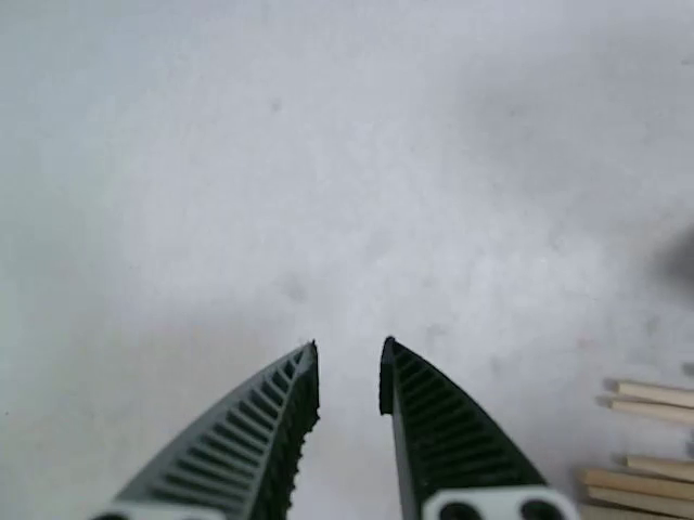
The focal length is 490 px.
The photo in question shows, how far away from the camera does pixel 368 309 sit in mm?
199

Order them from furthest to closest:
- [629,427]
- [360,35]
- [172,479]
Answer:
[360,35] > [629,427] > [172,479]

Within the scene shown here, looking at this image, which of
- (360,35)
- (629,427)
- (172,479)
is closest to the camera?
(172,479)

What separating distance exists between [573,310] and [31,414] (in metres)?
0.217

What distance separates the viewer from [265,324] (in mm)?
200

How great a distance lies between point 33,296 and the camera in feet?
0.685

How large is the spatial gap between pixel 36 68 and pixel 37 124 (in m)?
0.035

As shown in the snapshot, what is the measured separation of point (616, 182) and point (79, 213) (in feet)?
0.775

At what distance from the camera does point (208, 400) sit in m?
0.191

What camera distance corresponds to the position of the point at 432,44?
0.792 feet

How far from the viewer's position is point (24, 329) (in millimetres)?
204

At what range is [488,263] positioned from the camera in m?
0.203

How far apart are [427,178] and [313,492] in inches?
5.34

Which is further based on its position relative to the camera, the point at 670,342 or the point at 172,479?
the point at 670,342

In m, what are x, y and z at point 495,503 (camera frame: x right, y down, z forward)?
(0.023, 0.037, 0.076)

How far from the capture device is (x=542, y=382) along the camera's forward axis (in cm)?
18.6

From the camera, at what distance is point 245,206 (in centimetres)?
21.8

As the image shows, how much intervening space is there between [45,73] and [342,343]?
0.206 metres

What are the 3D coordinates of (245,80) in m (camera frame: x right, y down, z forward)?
(-0.050, -0.089, 0.241)

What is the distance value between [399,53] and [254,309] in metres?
0.143

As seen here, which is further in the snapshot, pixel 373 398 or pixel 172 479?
pixel 373 398

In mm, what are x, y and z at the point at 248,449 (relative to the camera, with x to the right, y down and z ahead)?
(-17, 33, 86)

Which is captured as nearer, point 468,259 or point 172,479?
point 172,479
